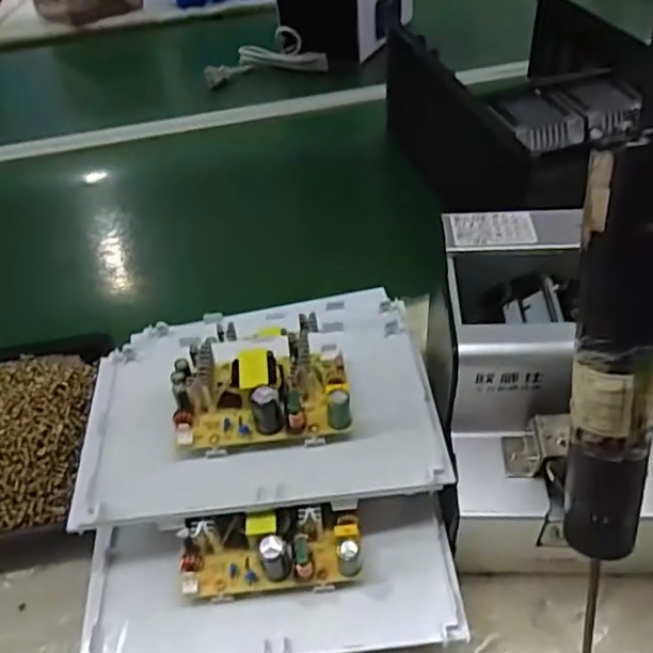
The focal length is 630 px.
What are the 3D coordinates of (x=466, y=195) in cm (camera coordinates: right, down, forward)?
(15.0, -14.0, 67.0)

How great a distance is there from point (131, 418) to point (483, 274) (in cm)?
23.1

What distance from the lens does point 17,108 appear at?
5.184ft

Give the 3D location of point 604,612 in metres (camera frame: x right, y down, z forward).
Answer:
(0.161, 0.166, 0.363)

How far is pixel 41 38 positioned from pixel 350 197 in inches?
23.86

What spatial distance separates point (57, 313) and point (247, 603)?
4.246 ft

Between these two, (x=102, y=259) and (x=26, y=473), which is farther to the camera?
(x=102, y=259)

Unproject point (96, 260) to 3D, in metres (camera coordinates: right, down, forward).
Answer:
(-0.535, -0.153, 1.460)

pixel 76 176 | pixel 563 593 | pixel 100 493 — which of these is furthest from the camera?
pixel 76 176

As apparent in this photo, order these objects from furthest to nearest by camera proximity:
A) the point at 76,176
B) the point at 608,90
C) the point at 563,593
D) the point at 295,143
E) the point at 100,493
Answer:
the point at 76,176 → the point at 295,143 → the point at 608,90 → the point at 563,593 → the point at 100,493

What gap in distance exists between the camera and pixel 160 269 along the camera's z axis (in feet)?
4.82

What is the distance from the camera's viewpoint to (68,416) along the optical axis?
0.41 m

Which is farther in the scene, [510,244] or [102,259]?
[102,259]

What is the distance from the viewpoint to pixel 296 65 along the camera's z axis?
0.93 meters

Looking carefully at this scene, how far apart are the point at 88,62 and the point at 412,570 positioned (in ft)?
3.75

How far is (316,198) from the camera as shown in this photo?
1.14 m

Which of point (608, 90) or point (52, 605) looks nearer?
point (52, 605)

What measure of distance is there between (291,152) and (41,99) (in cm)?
88.1

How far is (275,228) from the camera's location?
1.23 m

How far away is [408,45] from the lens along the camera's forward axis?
2.134 feet

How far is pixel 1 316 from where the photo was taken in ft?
4.60

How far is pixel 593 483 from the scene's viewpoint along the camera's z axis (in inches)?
11.63

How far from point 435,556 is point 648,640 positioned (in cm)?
13.1
